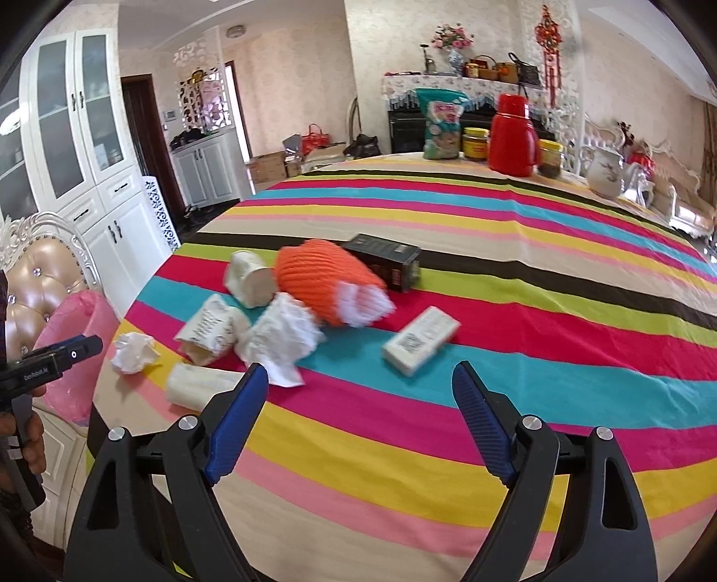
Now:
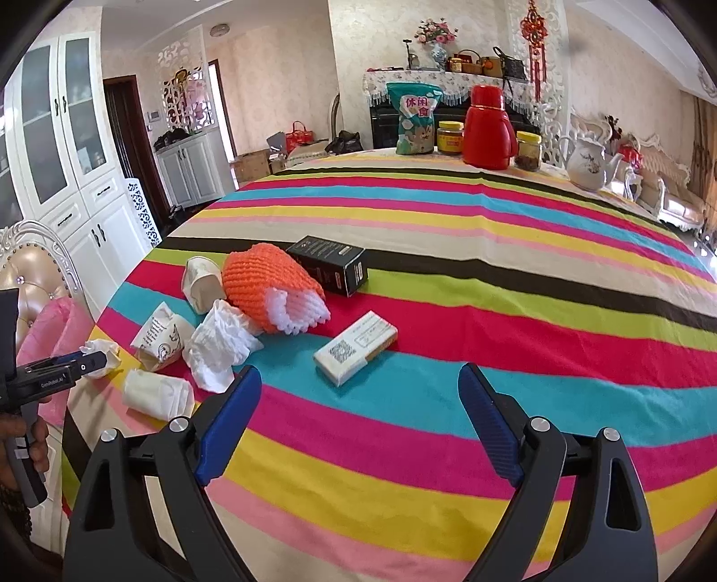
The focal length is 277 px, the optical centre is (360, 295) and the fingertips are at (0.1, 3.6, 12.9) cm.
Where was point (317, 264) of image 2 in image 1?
[376, 261]
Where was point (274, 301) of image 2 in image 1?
[344, 294]
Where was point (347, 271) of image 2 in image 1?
[405, 268]
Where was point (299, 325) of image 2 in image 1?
[365, 319]
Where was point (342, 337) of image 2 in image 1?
[409, 330]
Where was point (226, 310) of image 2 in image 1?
[292, 302]
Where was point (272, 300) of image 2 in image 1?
[342, 293]
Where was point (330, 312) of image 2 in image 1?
[394, 306]
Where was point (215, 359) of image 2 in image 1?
[280, 352]
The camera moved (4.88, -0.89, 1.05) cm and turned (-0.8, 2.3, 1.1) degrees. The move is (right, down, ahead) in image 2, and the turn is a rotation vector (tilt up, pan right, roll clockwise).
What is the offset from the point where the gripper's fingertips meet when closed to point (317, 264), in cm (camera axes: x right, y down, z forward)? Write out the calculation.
In image 1: (376, 261)
Lens distortion: small
Without the rotation = (376, 261) rotated by (0.8, -2.3, -1.1) degrees = (364, 257)
Parallax in x = 364 - 317 = 47 px
Pixels from centre = 364 - 360 = 4 px
Depth = (focal length * move right - pixels from centre * move ahead) / parallax = (277 * 4.88 - 4 * 1.05) / 47 = (1351.76 - 4.2) / 47 = 1347.56 / 47 = 28.7 cm
Right of the camera = (x - centre x) * depth / focal length = (317 - 360) * 28.7 / 277 = -4.5 cm
Down from the camera = (y - centre y) * depth / focal length = (264 - 295) * 28.7 / 277 = -3.2 cm
Offset = (right, down, depth) - fingertips = (-4.5, -3.2, 28.7) - (0.1, 3.6, 12.9) = (-4.6, -6.8, 15.8) cm
Would closing now pinch that exact spot? no
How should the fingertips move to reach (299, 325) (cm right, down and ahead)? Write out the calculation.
In image 1: (365, 319)
Lens distortion: small
Without the rotation = (365, 319) rotated by (0.8, -2.3, -1.1) degrees = (354, 315)
Parallax in x = 354 - 299 = 55 px
Pixels from centre = 354 - 360 = -6 px
Depth = (focal length * move right - pixels from centre * move ahead) / parallax = (277 * 4.88 - (-6) * 1.05) / 55 = (1351.76 - (-6.3)) / 55 = 1358.06 / 55 = 24.7 cm
Right of the camera ~ -5.6 cm
Down from the camera ~ 2.7 cm
Offset = (right, down, depth) - fingertips = (-5.6, 2.7, 24.7) - (0.1, 3.6, 12.9) = (-5.7, -0.9, 11.8) cm
Would closing now pinch that exact spot? no
